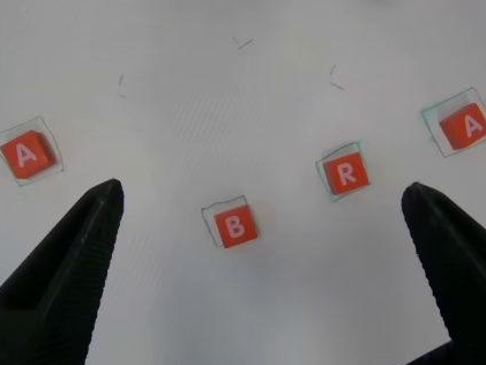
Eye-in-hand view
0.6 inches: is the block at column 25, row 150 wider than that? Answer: Yep.
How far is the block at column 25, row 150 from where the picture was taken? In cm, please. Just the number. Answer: 29.9
